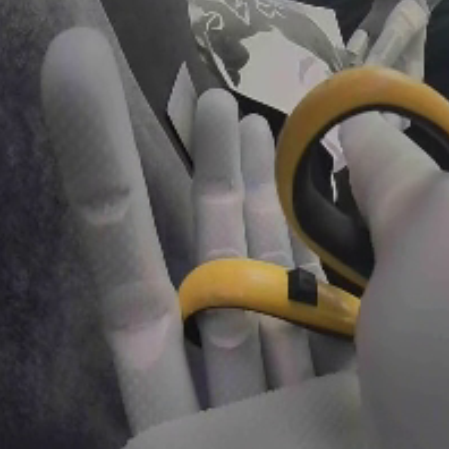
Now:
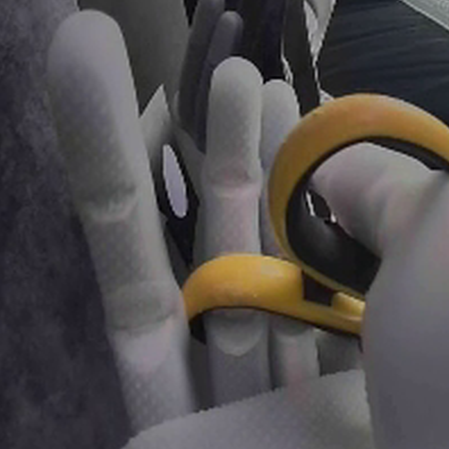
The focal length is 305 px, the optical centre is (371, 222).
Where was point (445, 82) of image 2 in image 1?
out of view
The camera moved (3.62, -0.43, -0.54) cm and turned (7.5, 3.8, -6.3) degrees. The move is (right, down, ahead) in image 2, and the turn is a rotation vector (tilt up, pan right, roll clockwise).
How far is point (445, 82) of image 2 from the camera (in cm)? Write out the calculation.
Match in image 1: out of view, so can't triangulate
Depth ≈ 174.0 cm
